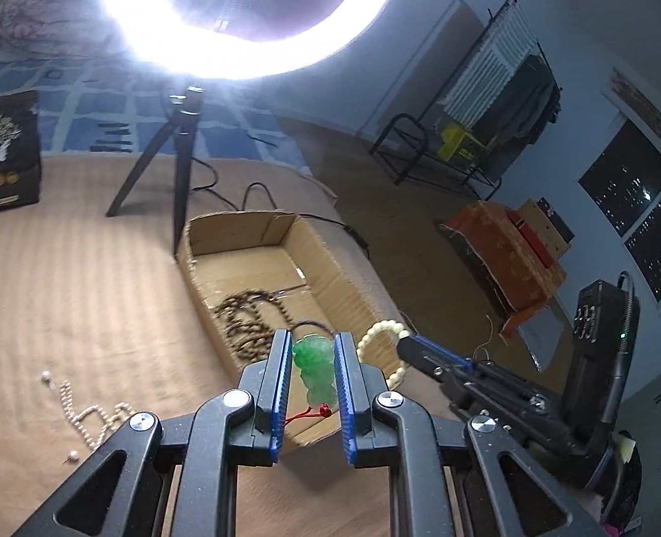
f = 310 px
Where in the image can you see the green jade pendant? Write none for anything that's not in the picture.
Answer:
(316, 367)
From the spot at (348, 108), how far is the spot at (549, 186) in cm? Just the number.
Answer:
203.9
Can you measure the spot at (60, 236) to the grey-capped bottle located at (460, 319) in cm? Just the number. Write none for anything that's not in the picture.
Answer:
none
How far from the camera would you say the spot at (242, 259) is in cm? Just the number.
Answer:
38.7
